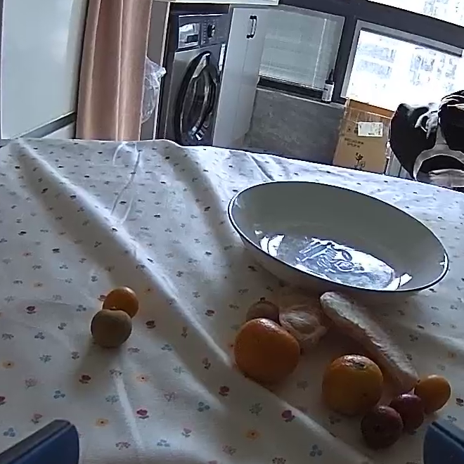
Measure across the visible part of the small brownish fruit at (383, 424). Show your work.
True size ≈ 2.6 cm
Edges: (365, 442), (396, 412)
Apparent size = √((396 - 365)² + (442 - 412)²) = 43 px
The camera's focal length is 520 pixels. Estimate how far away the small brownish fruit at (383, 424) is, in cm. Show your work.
Distance from the camera = focal length × true size / apparent size = 520 × 2.6 / 43 = 31.4 cm
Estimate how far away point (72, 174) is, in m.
0.567
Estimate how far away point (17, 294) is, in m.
0.366
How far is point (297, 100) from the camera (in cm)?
286.9
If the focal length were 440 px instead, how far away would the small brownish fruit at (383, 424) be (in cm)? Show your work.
Distance from the camera = focal length × true size / apparent size = 440 × 2.6 / 43 = 26.6 cm
